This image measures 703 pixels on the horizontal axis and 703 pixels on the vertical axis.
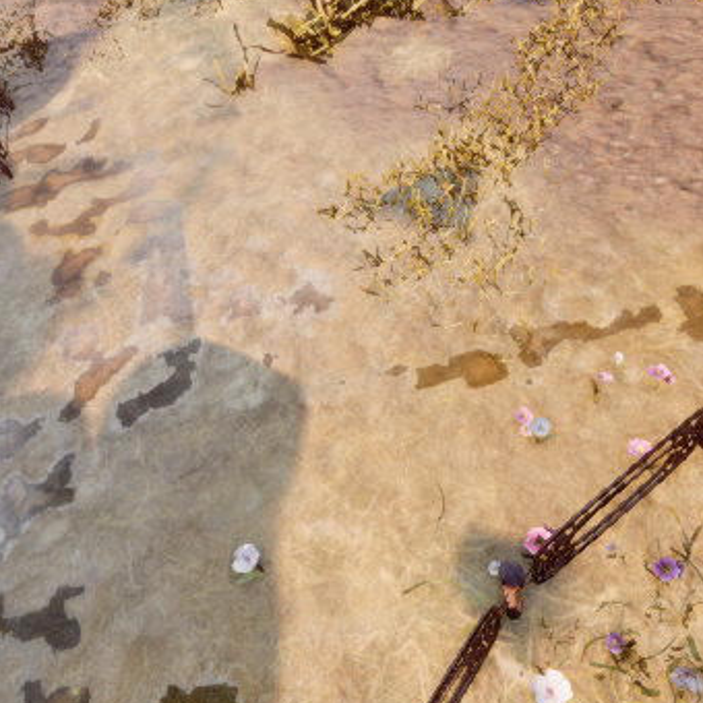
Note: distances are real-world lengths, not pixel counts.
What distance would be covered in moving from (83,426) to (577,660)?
4.83 m

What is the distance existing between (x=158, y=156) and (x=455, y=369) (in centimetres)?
560

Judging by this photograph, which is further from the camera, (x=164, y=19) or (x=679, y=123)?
(x=164, y=19)

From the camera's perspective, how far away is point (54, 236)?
8.60m

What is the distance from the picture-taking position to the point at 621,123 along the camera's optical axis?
7.46 m

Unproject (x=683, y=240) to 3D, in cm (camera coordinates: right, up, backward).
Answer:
(324, 111, -642)

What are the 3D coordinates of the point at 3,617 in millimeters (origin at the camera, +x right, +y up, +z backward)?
(-2934, -2198, -5799)

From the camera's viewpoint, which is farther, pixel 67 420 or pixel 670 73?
pixel 670 73

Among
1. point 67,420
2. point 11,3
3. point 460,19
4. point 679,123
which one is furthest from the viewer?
point 11,3

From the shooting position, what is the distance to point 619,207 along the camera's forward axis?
6.85 metres

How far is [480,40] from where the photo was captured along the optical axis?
890 cm

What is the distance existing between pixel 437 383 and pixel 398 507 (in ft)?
3.94

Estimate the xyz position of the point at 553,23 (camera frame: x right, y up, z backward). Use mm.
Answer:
(2769, 4525, -8697)

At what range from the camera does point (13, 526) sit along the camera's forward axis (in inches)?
247

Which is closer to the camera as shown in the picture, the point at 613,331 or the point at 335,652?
the point at 335,652

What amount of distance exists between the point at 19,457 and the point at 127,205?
3613mm

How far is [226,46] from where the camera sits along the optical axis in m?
10.2

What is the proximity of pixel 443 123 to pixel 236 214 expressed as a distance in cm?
283

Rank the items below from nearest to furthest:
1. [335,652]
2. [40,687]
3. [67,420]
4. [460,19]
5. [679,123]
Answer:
[335,652] < [40,687] < [67,420] < [679,123] < [460,19]

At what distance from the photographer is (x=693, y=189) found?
22.2 ft

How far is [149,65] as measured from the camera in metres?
10.4

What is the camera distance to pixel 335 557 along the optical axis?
5.46 metres

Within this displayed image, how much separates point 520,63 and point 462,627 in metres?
6.75
